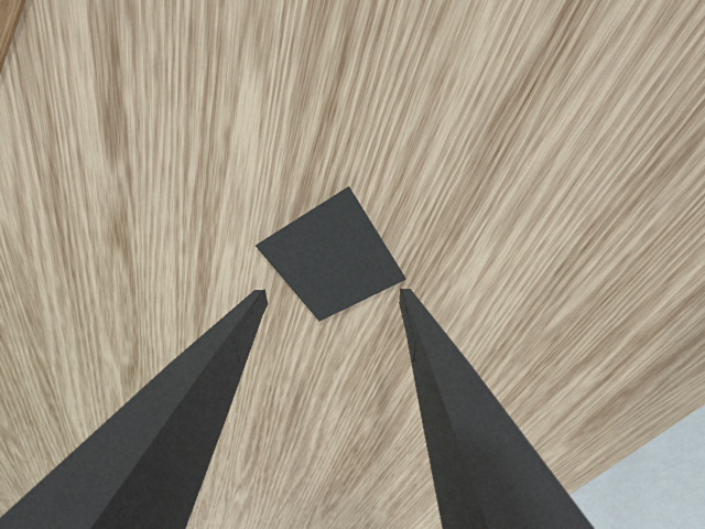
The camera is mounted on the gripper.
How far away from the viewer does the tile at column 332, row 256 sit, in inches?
7.3in.
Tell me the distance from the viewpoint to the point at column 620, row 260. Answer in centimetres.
Maybe 18.0cm.
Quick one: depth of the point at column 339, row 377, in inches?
It's roughly 9.6in from the lens.
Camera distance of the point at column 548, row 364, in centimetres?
Approximately 22.4cm.
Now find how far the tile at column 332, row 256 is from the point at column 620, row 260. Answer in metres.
0.187m
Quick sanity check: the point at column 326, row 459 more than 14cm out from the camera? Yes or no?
yes
